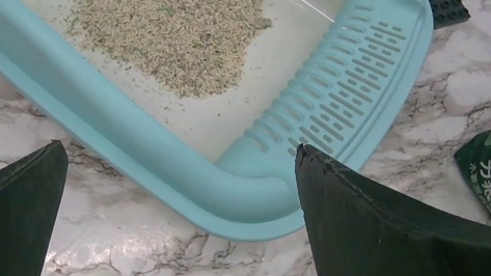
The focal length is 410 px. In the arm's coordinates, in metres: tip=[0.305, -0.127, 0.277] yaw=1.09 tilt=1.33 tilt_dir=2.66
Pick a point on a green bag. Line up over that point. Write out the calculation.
Green bag: at (490, 160)
Where the gripper would land: (184, 243)
Error right in the image ~ 0.285 m
Error up in the image ~ 0.068 m
Image right, in the arm's axes = (cos(yaw), sin(yaw)) = (cos(1.09), sin(1.09)) = (0.462, 0.887)
Image up, in the arm's axes = (-sin(yaw), cos(yaw)) = (-0.887, 0.462)
Move = error right * image right + error up * image up = 0.285 * (0.462, 0.887) + 0.068 * (-0.887, 0.462) = (0.071, 0.284) m
Target = tip + move = (0.305, -0.127) + (0.071, 0.284) = (0.376, 0.157) m
Distance to move = sqrt(0.071**2 + 0.284**2) = 0.293 m
Lined up already (within 0.02 m)? 0.293 >= 0.02, so no
